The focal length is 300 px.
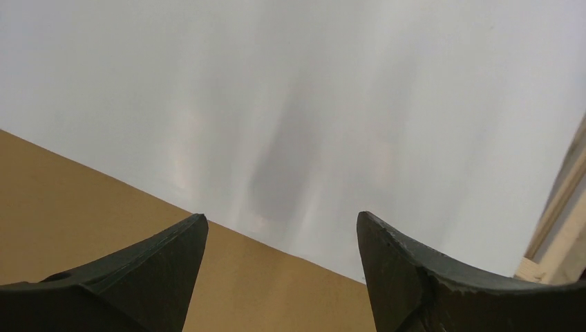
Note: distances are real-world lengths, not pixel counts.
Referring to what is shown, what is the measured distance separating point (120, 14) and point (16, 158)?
115 mm

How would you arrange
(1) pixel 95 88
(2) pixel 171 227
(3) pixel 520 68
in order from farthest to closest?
1. (3) pixel 520 68
2. (1) pixel 95 88
3. (2) pixel 171 227

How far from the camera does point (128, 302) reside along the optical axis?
0.257ft

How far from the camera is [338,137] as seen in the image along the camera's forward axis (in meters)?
0.205

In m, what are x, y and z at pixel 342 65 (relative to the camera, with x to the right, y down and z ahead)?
(0.030, -0.070, 0.200)

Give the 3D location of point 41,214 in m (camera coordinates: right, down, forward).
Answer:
(-0.170, 0.030, 0.195)

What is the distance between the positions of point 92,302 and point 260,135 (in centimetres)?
14.7

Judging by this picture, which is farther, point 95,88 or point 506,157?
point 506,157

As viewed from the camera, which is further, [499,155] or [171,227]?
[499,155]

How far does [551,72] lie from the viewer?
0.693ft

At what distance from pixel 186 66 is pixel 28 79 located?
0.097 meters

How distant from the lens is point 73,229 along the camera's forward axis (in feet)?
0.649

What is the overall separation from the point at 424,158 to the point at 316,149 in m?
0.078

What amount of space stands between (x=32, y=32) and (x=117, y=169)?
0.315 ft

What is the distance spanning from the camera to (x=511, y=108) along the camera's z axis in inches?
8.36

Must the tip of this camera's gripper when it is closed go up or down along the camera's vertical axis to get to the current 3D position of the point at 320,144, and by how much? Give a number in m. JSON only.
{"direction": "up", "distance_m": 0.042}

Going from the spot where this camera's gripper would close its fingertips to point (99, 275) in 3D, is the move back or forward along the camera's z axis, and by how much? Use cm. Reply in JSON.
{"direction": "back", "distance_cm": 7.6}

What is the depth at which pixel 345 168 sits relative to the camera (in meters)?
0.208

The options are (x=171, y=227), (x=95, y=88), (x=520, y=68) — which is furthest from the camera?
(x=520, y=68)

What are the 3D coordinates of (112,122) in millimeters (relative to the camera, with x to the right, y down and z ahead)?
(-120, -30, 192)

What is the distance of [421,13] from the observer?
0.655ft

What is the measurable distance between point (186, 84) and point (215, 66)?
0.023 metres

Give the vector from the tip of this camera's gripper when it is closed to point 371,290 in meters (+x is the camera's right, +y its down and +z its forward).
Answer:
(0.039, 0.026, -0.024)

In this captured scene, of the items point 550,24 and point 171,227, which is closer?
point 171,227

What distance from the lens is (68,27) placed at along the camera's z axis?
18.3 centimetres

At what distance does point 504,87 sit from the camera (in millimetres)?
210

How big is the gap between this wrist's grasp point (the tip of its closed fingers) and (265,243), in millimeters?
69
